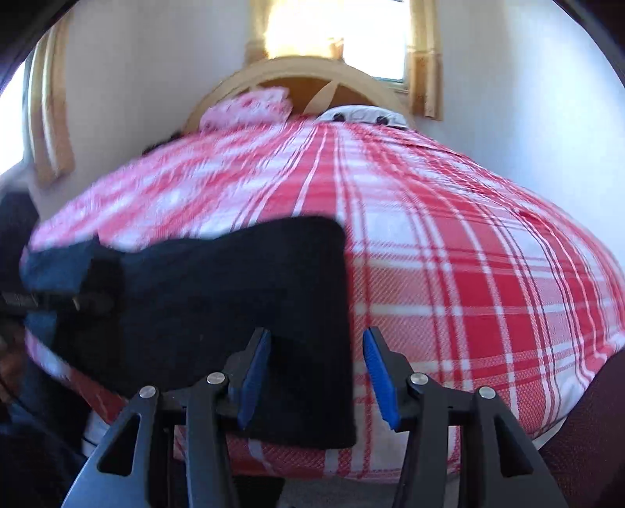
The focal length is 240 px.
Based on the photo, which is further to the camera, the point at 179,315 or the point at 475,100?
the point at 475,100

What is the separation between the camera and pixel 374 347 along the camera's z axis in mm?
92

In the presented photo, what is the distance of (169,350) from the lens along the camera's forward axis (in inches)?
4.71

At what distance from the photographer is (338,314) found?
0.403 ft

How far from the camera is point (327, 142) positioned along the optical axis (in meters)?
0.672

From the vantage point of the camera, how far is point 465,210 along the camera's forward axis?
0.734ft

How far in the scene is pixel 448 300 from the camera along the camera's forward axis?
5.78 inches

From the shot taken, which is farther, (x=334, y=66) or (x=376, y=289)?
(x=334, y=66)

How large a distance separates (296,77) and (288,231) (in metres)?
1.779

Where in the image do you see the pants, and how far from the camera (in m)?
(219, 293), 0.130 m

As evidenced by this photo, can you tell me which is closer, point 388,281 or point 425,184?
point 388,281

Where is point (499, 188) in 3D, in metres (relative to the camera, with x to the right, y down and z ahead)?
(0.407, -0.177, 0.391)

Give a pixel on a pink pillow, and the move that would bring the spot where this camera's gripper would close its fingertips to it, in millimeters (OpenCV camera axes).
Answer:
(250, 108), offset (-358, -933, 962)

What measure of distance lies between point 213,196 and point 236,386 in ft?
0.998

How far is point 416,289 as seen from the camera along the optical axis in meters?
0.154

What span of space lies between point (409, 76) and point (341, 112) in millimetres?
756

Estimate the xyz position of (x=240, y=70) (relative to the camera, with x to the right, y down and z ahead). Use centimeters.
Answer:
(-55.1, -146.9, 126.2)

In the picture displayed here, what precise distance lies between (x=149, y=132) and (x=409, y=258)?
93.64 inches

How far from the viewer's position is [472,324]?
0.442ft

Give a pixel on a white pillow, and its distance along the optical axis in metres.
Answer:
(363, 115), 1.204 metres

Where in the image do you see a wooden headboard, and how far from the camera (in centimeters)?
(305, 78), 131.9 centimeters
